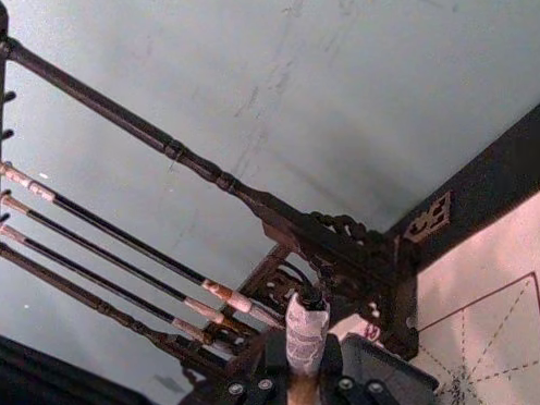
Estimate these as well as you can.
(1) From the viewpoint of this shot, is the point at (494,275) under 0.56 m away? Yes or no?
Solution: Yes
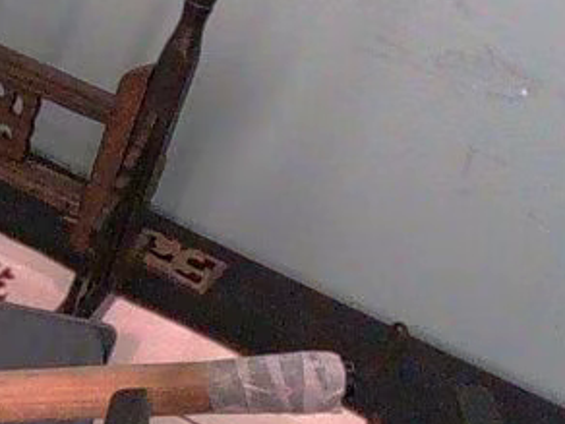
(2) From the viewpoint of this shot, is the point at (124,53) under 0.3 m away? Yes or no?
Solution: No
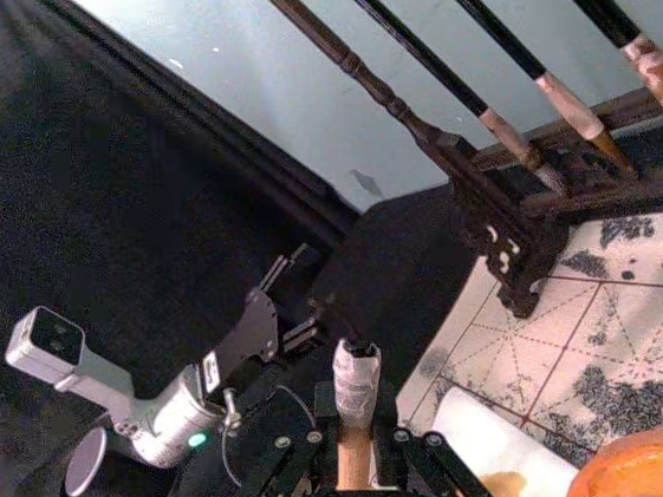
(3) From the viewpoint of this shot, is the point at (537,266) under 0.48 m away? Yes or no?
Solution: Yes
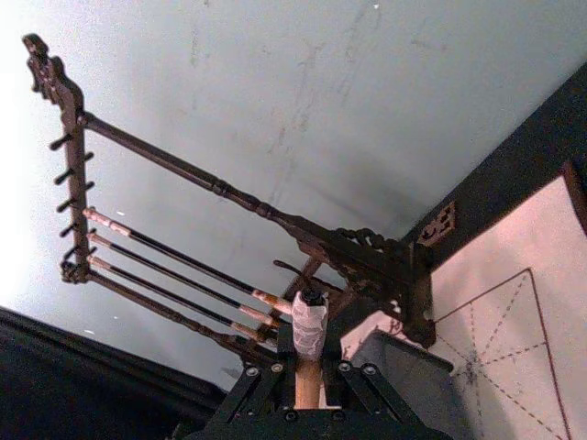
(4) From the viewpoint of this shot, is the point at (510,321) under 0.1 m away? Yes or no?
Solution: No
